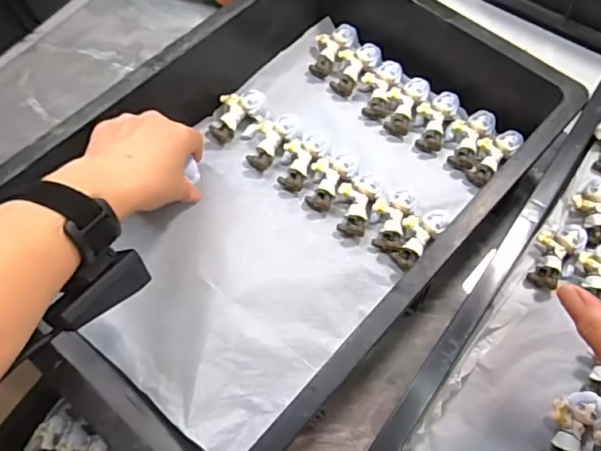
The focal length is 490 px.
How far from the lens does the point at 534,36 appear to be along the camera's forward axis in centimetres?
54.8

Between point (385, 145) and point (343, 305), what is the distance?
0.172 meters

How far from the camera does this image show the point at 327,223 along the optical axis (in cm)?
45.4

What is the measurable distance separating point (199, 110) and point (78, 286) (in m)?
0.227

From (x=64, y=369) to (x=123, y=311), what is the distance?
0.098m

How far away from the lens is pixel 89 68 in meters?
0.579

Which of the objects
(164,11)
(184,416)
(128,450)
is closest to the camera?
(128,450)

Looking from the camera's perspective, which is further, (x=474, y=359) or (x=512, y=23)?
(x=512, y=23)

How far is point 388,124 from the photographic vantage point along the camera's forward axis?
496mm

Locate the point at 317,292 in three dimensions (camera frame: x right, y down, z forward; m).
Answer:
(0.016, 0.058, 0.418)

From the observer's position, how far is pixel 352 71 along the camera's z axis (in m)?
0.516

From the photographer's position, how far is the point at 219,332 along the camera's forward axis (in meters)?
0.396

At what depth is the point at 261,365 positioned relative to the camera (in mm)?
391

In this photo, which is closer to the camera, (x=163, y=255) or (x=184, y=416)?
(x=184, y=416)

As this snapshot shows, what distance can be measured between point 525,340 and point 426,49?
306 millimetres

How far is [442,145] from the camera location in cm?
48.4

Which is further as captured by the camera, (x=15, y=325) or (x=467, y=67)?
(x=467, y=67)

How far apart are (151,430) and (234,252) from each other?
0.154 meters

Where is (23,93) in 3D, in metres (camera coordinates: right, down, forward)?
(-0.271, -0.126, 0.558)

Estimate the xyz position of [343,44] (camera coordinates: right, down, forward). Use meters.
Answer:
(0.047, -0.182, 0.531)

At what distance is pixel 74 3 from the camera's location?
0.617m

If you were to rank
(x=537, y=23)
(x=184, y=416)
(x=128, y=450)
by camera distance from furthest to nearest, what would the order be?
(x=537, y=23), (x=184, y=416), (x=128, y=450)

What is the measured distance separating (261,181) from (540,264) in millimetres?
264
